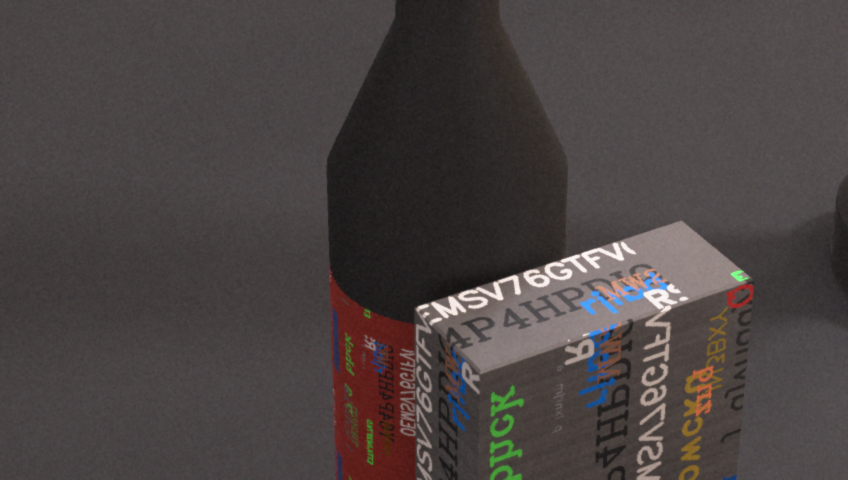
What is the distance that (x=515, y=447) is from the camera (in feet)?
2.321

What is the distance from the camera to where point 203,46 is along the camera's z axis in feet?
3.936

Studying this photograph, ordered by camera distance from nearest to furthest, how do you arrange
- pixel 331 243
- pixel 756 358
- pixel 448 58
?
pixel 448 58
pixel 331 243
pixel 756 358

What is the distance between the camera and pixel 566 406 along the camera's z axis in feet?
2.329

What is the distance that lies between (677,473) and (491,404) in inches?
3.44

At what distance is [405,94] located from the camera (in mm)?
713

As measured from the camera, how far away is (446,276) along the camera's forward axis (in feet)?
2.380

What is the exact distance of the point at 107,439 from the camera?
3.058 ft

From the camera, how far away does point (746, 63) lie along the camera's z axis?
1.183 metres

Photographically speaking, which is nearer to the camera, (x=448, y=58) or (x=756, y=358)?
(x=448, y=58)

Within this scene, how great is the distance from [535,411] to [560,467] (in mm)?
27

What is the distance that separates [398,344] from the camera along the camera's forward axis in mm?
743

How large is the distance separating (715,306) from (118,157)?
1.494ft

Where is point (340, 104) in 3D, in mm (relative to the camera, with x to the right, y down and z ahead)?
(-40, -66, 1150)

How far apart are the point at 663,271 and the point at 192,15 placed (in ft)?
1.806

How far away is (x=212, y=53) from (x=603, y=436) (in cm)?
51.9

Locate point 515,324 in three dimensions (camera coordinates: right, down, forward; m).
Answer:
(0.027, 0.025, 0.704)

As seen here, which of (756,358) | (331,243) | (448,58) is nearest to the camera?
(448,58)

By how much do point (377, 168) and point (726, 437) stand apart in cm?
14.3

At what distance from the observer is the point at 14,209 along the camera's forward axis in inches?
42.22

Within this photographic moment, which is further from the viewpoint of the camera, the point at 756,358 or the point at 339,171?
the point at 756,358

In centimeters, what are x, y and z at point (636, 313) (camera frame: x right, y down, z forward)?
(6.3, 2.2, 70.9)
